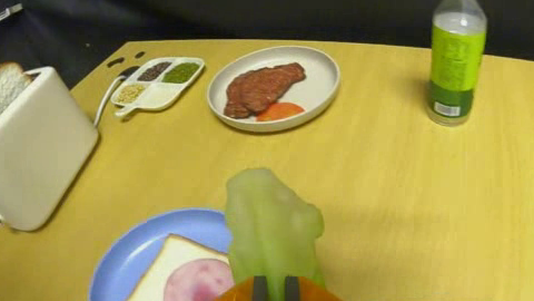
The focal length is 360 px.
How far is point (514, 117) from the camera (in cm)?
43.1
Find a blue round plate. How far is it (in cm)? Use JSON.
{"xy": [199, 223], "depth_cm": 37.6}
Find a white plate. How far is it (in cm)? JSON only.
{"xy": [313, 93], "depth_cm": 53.5}
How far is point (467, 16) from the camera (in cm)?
33.1
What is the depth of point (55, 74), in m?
0.44
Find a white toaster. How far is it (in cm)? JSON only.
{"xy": [11, 159], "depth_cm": 36.4}
